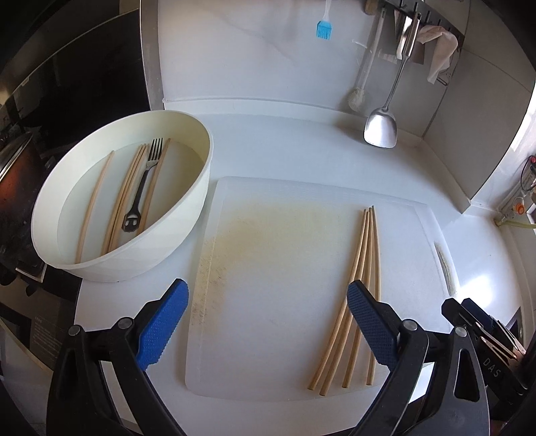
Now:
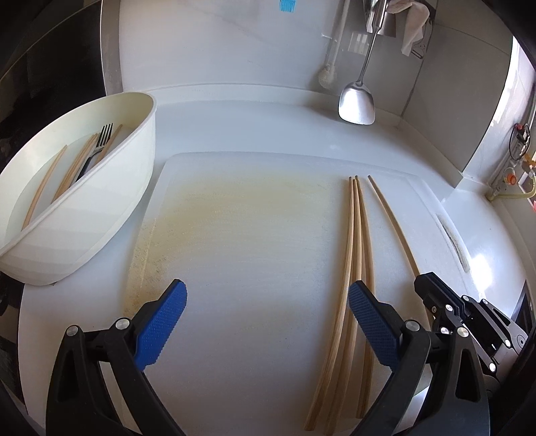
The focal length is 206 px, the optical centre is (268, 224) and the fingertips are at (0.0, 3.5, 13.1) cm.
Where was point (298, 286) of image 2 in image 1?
[315, 296]
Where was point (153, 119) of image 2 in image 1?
[212, 154]
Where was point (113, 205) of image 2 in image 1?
[182, 227]
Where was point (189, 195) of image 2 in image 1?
[241, 218]
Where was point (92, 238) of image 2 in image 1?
[164, 251]
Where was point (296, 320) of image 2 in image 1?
[311, 317]
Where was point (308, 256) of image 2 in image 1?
[324, 275]
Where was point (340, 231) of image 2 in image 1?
[350, 256]
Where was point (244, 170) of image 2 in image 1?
[282, 199]
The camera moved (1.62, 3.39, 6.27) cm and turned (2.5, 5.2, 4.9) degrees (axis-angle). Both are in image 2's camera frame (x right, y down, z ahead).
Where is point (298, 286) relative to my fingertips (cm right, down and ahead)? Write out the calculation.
In image 1: (315, 296)
Lens distortion: too large to triangulate
Depth ≈ 13.5 cm
Right of the camera ≈ 2.1 cm
Down from the camera ≈ 4.3 cm
Offset = (right, down, depth) - fingertips = (2.1, 4.3, 13.5) - (0.0, 3.5, 13.1) = (2.1, 0.8, 0.4) cm
Between the fingers? maybe
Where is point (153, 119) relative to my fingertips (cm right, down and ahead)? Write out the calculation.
In image 1: (212, 154)
Lens distortion: too large to triangulate
Depth ≈ 15.2 cm
Right of the camera ≈ -10.7 cm
Down from the camera ≈ -9.8 cm
Offset = (right, down, depth) - fingertips = (-10.7, -9.8, 15.2) - (0.0, 3.5, 13.1) = (-10.7, -13.3, 2.1) cm
Between the fingers? no
